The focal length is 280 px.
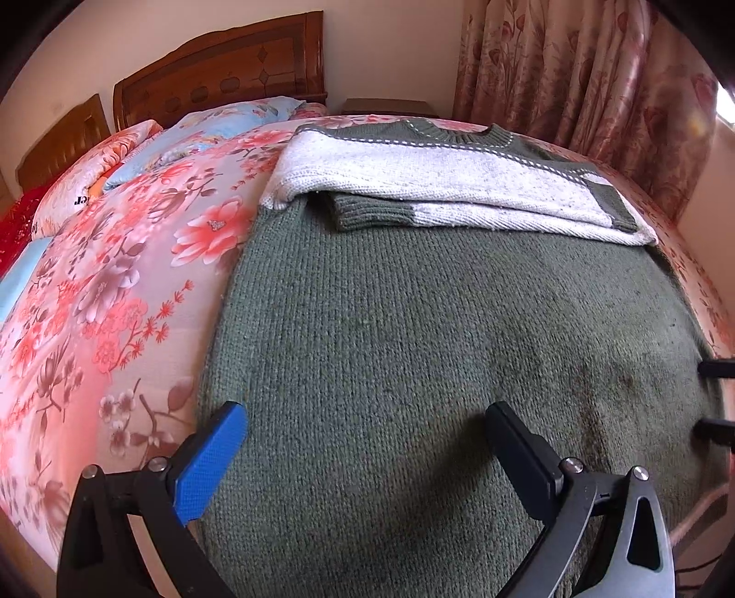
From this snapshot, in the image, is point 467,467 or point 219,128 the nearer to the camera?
point 467,467

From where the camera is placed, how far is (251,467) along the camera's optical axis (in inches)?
3.77

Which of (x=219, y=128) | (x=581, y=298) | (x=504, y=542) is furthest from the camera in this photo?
(x=219, y=128)

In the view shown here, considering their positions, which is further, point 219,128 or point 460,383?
point 219,128

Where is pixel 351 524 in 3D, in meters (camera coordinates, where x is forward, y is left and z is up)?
(0.086, 0.005, -0.077)

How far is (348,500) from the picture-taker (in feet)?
0.30

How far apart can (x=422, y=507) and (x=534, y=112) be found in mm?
987

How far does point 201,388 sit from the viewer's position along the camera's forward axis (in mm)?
110

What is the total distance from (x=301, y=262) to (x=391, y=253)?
51 mm

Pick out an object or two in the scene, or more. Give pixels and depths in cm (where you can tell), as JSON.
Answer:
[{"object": "wooden headboard", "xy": [221, 69]}, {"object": "green knit sweater", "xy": [437, 331], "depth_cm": 13.0}]

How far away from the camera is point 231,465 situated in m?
0.10

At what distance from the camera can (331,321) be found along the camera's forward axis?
13.2 centimetres

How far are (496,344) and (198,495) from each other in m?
0.14

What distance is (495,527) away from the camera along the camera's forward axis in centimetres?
8.1

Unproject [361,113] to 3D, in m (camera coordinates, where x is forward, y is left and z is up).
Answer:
(1.100, 0.017, 0.991)

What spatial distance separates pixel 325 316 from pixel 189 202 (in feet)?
0.69

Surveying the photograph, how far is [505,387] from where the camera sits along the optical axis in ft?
0.38

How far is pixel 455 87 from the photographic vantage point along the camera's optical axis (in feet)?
3.77
